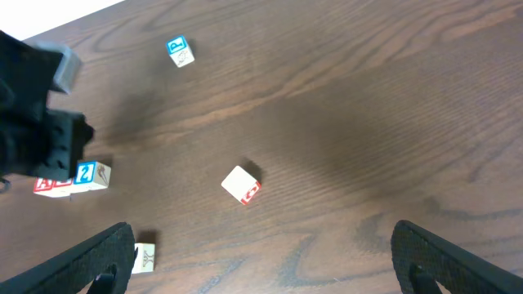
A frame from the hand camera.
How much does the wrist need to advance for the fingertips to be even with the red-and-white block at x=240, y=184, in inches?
7 inches
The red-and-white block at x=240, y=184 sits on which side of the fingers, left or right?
Left
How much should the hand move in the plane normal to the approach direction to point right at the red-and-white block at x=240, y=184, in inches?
Left by 1 inch, down by 4 inches
